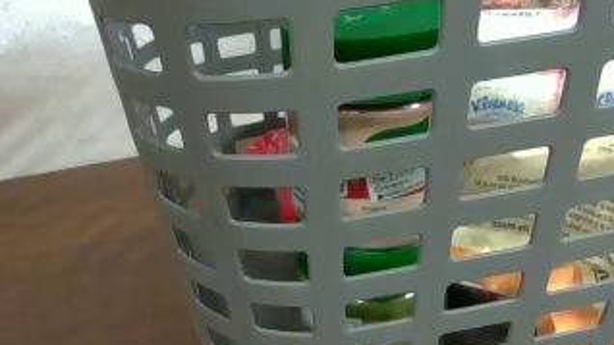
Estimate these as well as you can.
Who is nearer to the camera, point (24, 220) or point (595, 39)?
Answer: point (595, 39)
So how far is point (477, 45) from point (80, 68)? Roughly is fine.
Answer: 49 centimetres
So how far away from us is point (553, 49) in this picture? Roughly is fine.
Answer: 17 centimetres
